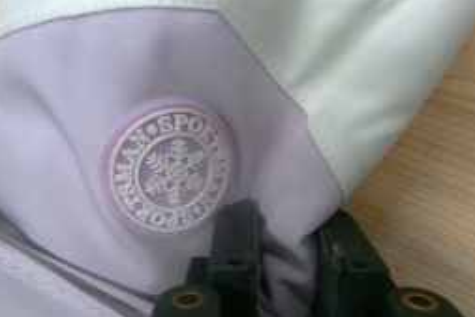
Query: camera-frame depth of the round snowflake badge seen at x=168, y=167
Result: 0.086 meters or so.
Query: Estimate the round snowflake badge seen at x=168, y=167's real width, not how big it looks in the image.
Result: 0.027 meters or so.
